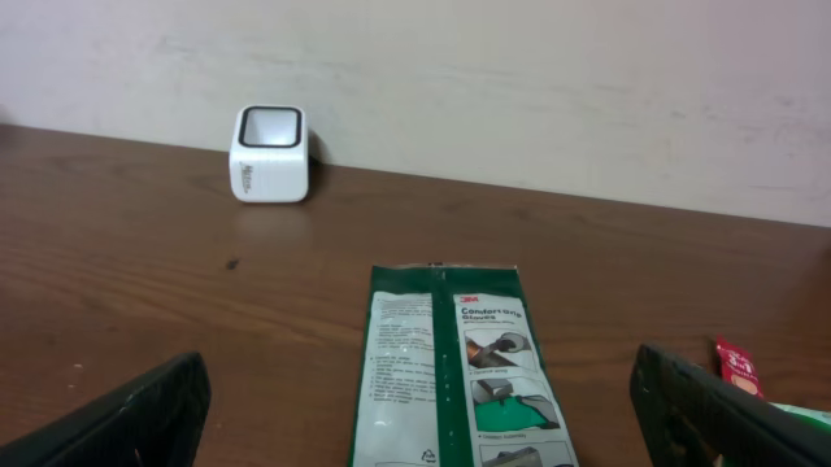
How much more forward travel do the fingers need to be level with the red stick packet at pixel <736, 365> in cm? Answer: 18.8 cm.
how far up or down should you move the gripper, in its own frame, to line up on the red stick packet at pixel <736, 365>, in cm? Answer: Down by 16.3 cm.
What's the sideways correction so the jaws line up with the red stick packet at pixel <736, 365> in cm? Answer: Right by 25.7 cm.
